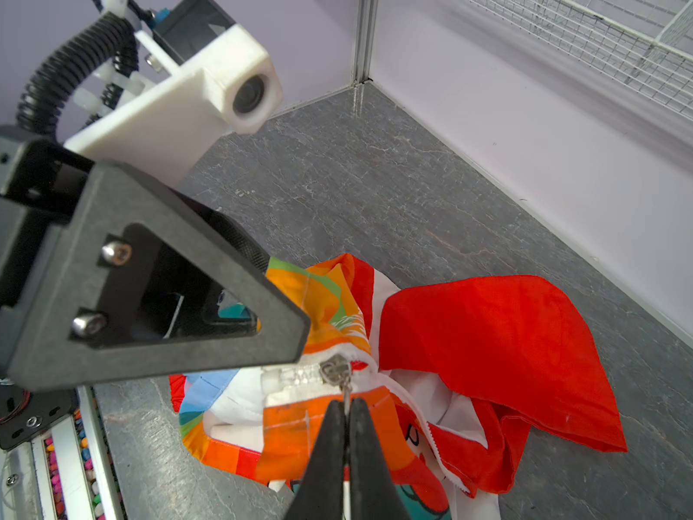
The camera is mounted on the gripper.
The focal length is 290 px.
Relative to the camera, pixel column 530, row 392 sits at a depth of 37.5cm.
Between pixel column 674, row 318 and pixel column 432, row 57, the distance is 60.4cm.
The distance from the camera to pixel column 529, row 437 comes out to 37.0cm.
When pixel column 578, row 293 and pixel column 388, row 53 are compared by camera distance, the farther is pixel column 388, row 53.
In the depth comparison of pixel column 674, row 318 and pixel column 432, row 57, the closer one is pixel column 674, row 318.
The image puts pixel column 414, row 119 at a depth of 67.2cm.
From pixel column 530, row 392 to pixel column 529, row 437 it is 5.0cm.
